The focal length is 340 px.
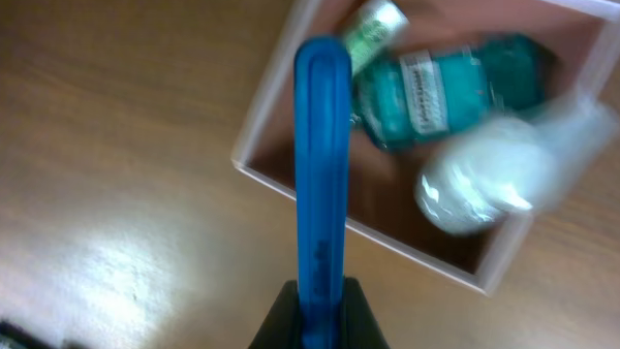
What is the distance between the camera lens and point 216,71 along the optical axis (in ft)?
1.210

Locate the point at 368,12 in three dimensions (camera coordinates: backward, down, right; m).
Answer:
(-0.276, -0.134, 0.048)

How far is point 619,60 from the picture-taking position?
0.274m

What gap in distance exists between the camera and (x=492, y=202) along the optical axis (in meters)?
0.182

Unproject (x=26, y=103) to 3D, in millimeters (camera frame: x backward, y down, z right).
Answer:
(-438, -93, -374)

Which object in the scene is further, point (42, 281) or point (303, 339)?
point (42, 281)

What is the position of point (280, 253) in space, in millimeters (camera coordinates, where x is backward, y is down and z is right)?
(-344, 81, -30)

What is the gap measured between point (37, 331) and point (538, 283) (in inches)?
22.46

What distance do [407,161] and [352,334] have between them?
0.266m

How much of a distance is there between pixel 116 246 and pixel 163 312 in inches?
3.86

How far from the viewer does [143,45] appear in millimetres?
394

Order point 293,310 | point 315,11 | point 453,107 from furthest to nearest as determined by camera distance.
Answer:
point 453,107, point 315,11, point 293,310

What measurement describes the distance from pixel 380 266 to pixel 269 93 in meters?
0.189

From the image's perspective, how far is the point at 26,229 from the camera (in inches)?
17.03

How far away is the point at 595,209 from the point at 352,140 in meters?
0.211

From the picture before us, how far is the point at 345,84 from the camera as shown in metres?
0.063

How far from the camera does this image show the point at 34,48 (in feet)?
1.433

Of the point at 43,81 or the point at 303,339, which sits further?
the point at 43,81

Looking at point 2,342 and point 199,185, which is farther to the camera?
point 2,342

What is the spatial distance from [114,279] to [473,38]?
462 millimetres

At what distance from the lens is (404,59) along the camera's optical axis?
0.298 m

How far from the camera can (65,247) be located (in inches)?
16.36

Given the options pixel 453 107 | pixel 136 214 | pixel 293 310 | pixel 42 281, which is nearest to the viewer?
pixel 293 310
